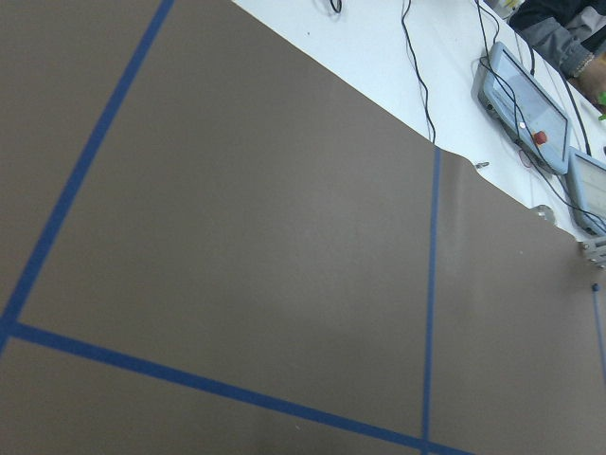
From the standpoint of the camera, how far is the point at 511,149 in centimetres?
98.6

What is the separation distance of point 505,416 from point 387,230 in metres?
0.276

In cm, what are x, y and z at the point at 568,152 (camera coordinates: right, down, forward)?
(64.9, -19.1, 107.5)

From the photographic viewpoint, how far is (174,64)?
17.18 inches

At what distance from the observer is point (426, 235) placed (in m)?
0.573

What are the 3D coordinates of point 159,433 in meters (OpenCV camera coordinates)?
(-0.108, 0.153, 0.331)

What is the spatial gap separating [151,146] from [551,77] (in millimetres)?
1259

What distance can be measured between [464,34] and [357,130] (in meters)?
0.656

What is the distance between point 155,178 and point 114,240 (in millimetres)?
68

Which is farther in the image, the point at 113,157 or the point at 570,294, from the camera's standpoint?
the point at 570,294

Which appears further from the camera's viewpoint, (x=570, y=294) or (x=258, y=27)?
(x=570, y=294)

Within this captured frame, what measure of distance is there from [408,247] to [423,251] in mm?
27

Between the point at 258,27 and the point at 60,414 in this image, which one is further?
the point at 258,27

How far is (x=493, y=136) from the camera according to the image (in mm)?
960

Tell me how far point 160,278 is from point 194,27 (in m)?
0.273

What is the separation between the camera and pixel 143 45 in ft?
1.387

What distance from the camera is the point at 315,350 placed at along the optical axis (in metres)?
0.427

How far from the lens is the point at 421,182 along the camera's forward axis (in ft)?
1.968

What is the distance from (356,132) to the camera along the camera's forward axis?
55.8cm

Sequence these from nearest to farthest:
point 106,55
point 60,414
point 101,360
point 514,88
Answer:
point 60,414, point 101,360, point 106,55, point 514,88

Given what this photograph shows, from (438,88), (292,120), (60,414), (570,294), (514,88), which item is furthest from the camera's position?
(514,88)

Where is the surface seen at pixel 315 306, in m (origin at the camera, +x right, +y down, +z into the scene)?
(0.012, 0.077, 0.443)

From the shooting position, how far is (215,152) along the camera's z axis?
432mm
